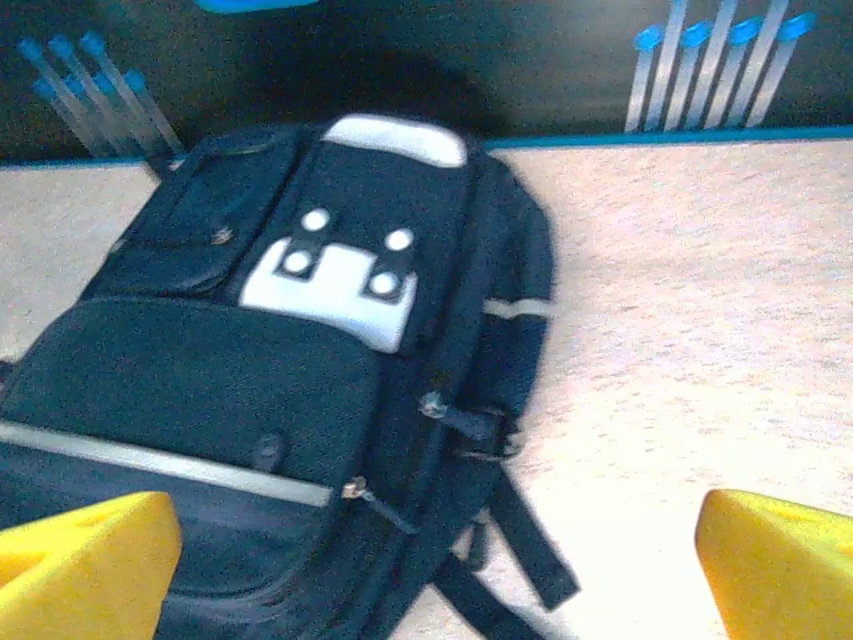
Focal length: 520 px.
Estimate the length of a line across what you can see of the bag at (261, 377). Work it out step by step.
True size ≈ 33.6 cm
Edge pixels: (8, 377), (535, 377)
Size in pixels = 535 − 8 = 527 px
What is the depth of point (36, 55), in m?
0.52
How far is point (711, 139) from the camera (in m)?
0.49
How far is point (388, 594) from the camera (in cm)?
27.4
